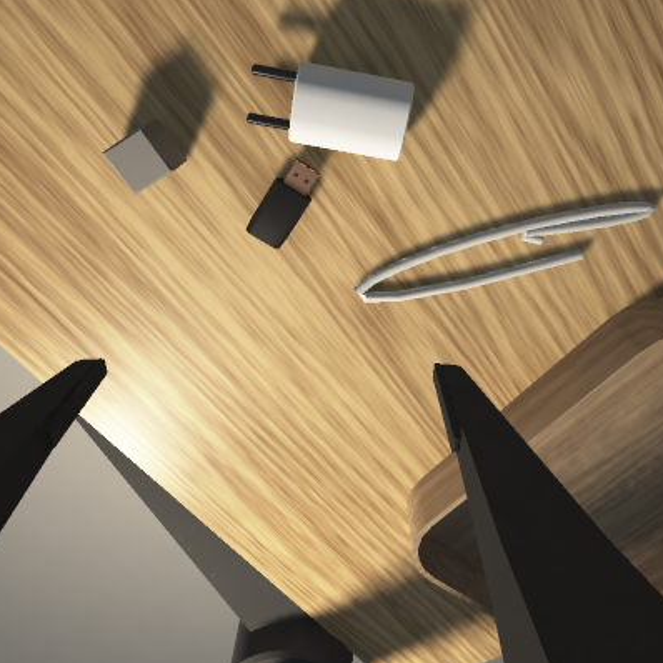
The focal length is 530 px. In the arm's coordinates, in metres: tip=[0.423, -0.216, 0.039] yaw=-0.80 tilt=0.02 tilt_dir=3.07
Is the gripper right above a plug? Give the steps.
Plug: pixel (284, 205)
Going straight down, the gripper lands at: (306, 225)
Offset right in the picture: about -0.009 m
Offset up in the picture: about 0.012 m
Picture right, in the arm's axes = (cos(yaw), sin(yaw)) = (cos(-0.80), sin(-0.80)) = (0.697, -0.717)
Picture up, in the arm's axes = (-sin(yaw), cos(yaw)) = (0.717, 0.697)
Move = offset right * picture right + offset up * picture up = -0.009 * (0.697, -0.717) + 0.012 * (0.717, 0.697) = (0.002, 0.015) m
Goal = tip + move = (0.423, -0.216) + (0.002, 0.015) = (0.425, -0.201) m
Length of the move = sqrt(0.002^2 + 0.015^2) = 0.015 m
Lined up (within 0.02 m)? 0.015 < 0.02, so yes
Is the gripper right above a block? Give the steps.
Block: pixel (145, 155)
Going straight down, the gripper lands at: (306, 225)
Offset right in the picture: about -0.063 m
Offset up in the picture: about 0.036 m
Picture right, in the arm's axes = (cos(yaw), sin(yaw)) = (cos(-0.80), sin(-0.80)) = (0.697, -0.717)
Picture up, in the arm's axes = (-sin(yaw), cos(yaw)) = (0.717, 0.697)
Move = offset right * picture right + offset up * picture up = -0.063 * (0.697, -0.717) + 0.036 * (0.717, 0.697) = (-0.018, 0.070) m
Goal = tip + move = (0.423, -0.216) + (-0.018, 0.070) = (0.405, -0.146) m
Length of the move = sqrt((-0.018)^2 + 0.070^2) = 0.072 m
Lined up (within 0.02 m)? 0.072 >= 0.02, so no
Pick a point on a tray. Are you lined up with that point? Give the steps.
Tray: pixel (648, 453)
Going straight down, the gripper lands at: (306, 225)
Offset right in the picture: about 0.195 m
Offset up in the picture: about -0.132 m
Picture right, in the arm's axes = (cos(yaw), sin(yaw)) = (cos(-0.80), sin(-0.80)) = (0.697, -0.717)
Picture up, in the arm's axes = (-sin(yaw), cos(yaw)) = (0.717, 0.697)
Move = offset right * picture right + offset up * picture up = 0.195 * (0.697, -0.717) + (-0.132) * (0.717, 0.697) = (0.041, -0.232) m
Goal = tip + move = (0.423, -0.216) + (0.041, -0.232) = (0.464, -0.448) m
Length of the move = sqrt(0.041^2 + (-0.232)^2) = 0.236 m
Lined up (within 0.02 m)? 0.236 >= 0.02, so no
